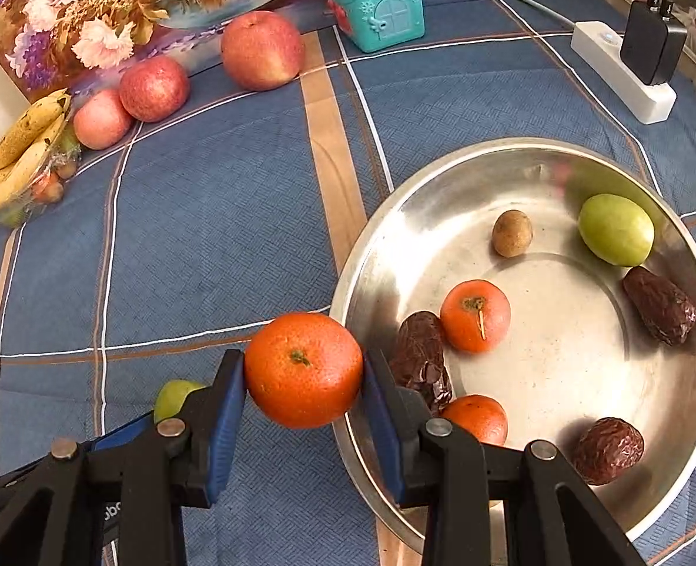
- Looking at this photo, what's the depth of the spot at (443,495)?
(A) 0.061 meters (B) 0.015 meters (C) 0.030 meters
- A
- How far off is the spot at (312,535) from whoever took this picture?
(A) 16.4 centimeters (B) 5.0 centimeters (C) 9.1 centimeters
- A
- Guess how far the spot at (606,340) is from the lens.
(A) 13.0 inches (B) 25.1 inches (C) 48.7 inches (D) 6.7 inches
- D
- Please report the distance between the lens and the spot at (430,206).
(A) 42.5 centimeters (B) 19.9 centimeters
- B
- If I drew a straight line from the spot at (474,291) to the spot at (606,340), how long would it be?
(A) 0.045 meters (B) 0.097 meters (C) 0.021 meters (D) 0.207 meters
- B
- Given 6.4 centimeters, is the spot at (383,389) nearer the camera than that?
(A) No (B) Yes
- A
